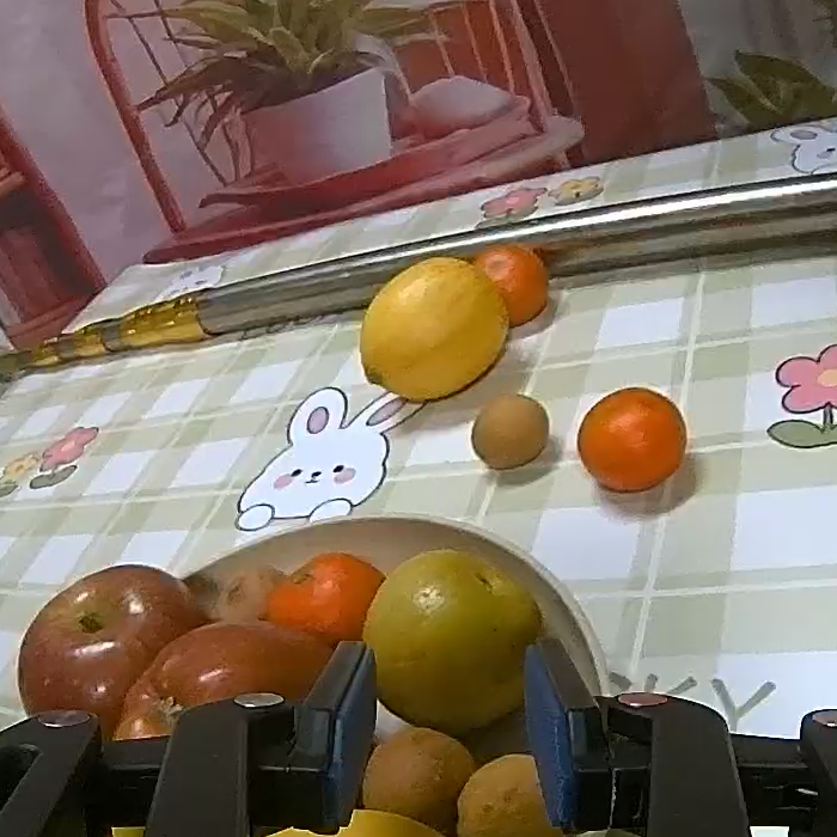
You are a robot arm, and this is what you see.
(1) Thinking about the lemon, would the cream plate at 560,609 need to go farther away from the camera or closer to the camera to end up in the same spot?
A) closer
B) farther
Solution: B)
(2) When the cream plate at 560,609 is moved to the mandarin, is the motion up or down in the image?
A) up
B) down
Solution: A)
(3) When the lemon is moved to the cream plate at 560,609, is the motion up or down in the image?
A) down
B) up
Solution: A)
(4) The direction from the cream plate at 560,609 to the brown longan in the image: down or up?
A) up
B) down
Solution: A)
(5) Is the width of the mandarin over 0.016 metres?
A) Yes
B) No
Solution: A)
(6) For horizontal centring in the photo, must the mandarin travel left or right?
A) right
B) left
Solution: B)
(7) To place the lemon at the mandarin, which direction across the image would it travel, left or right?
A) left
B) right
Solution: B)
